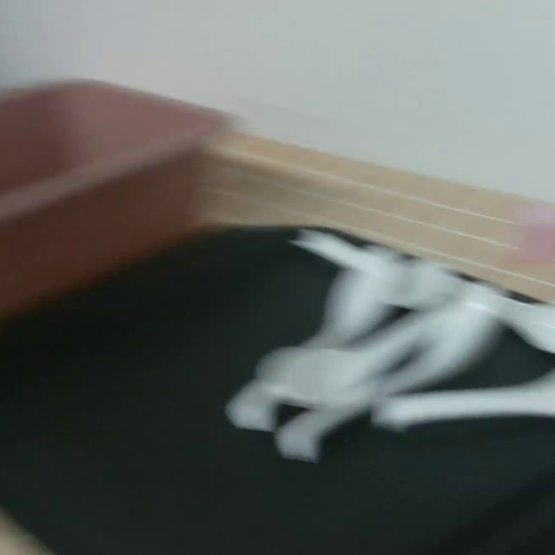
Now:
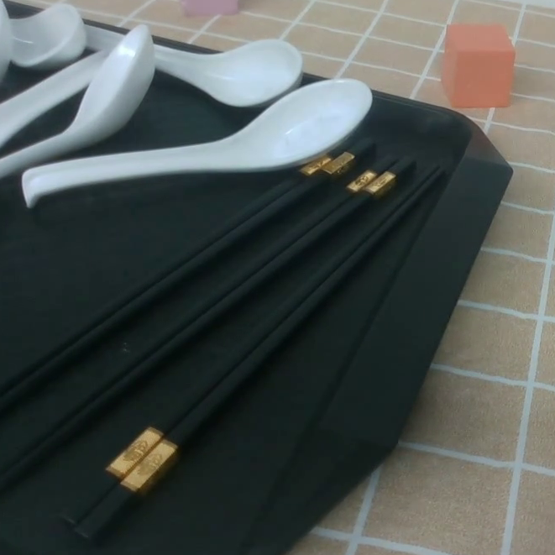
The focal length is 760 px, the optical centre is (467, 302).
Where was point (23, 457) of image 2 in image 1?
out of view
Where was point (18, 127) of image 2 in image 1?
[388, 361]
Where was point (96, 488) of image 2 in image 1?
out of view
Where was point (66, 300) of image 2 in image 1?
[413, 520]
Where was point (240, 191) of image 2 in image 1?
[554, 435]
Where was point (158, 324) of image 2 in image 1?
out of view
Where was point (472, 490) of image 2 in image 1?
out of view
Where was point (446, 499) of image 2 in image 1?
out of view
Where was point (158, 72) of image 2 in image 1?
[494, 317]
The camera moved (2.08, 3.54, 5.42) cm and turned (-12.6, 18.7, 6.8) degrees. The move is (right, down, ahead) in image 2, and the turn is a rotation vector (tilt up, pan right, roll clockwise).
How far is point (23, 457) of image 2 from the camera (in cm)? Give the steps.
Match in image 1: out of view, so can't triangulate
Depth by eye ≈ 25.2 cm
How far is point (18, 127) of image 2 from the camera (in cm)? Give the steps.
Match in image 1: (388, 361)
Lens distortion: small
With the camera's turn undone = (388, 361) rotated by (12.6, -18.7, -6.8) degrees = (115, 215)
Shift in x = 115 - 18 = 97 px
Pixels from centre = 115 - 467 = -352 px
Depth = (focal length × move right - pixels from centre × move ahead) / shift = (760 × 2.08 - (-352) × 5.42) / 97 = (1580.8 - (-1907.84)) / 97 = 3488.64 / 97 = 36.0 cm
